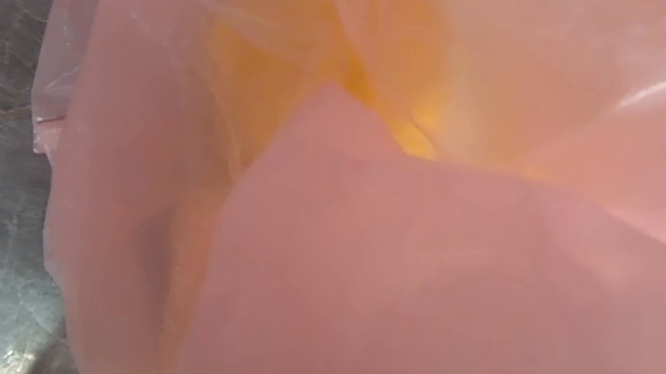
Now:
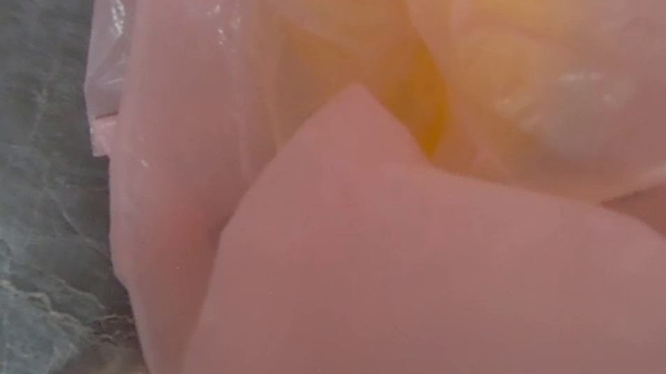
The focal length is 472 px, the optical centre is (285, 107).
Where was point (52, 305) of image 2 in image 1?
out of view
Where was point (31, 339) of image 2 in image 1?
out of view
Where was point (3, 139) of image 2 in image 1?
out of view
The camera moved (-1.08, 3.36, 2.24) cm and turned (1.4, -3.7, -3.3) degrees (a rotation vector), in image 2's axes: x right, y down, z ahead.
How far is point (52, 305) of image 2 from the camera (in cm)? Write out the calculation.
Match in image 1: out of view, so can't triangulate
Estimated depth ≈ 12.1 cm
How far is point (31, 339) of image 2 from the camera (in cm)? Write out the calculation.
Match in image 1: out of view, so can't triangulate
Estimated depth ≈ 12.0 cm
